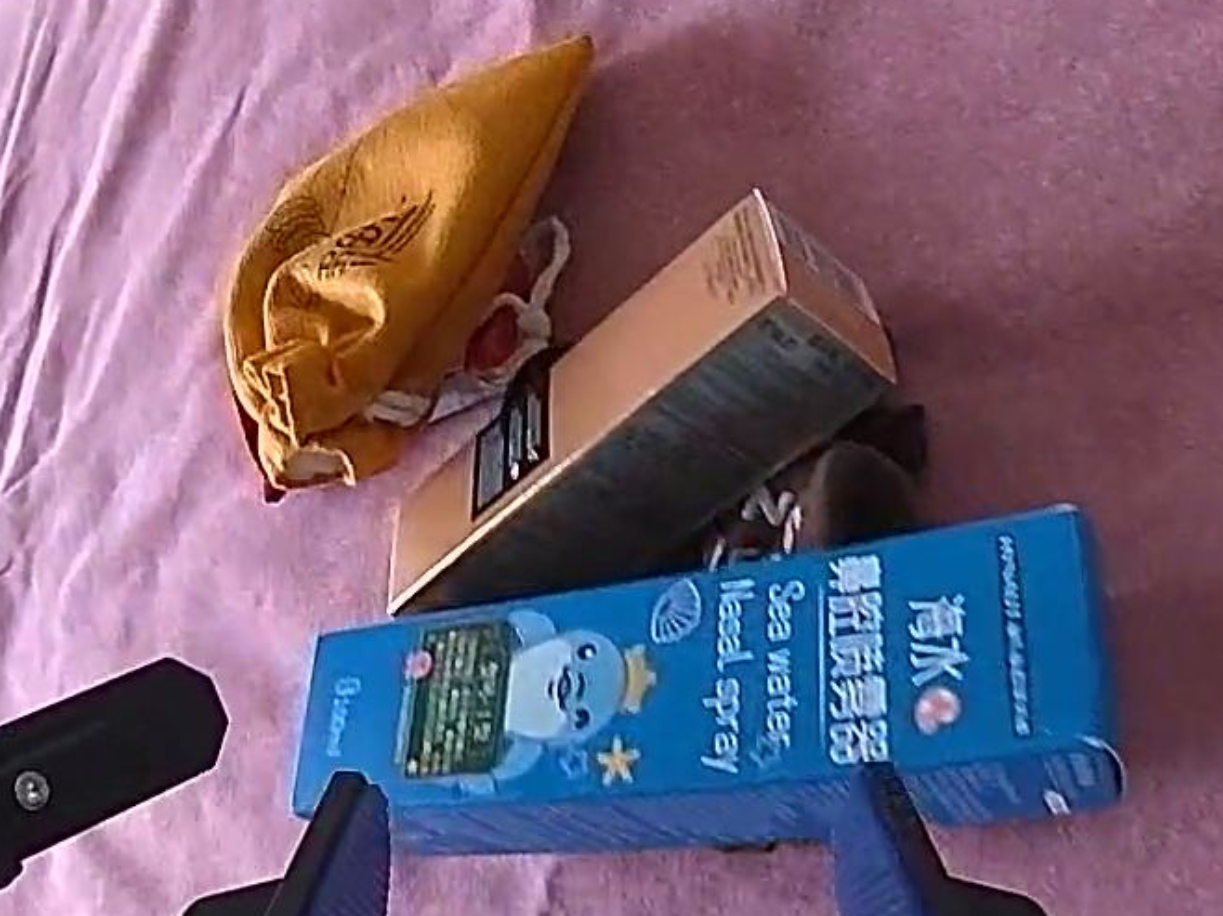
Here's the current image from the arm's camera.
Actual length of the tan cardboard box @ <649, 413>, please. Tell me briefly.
About 115 mm, I think.
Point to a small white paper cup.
This photo doesn't show any small white paper cup.
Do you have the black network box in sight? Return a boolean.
false
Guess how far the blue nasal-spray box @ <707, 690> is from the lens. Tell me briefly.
The camera is 210 mm from the blue nasal-spray box @ <707, 690>.
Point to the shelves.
I'd need a view that shows the shelves, and this one doesn't.
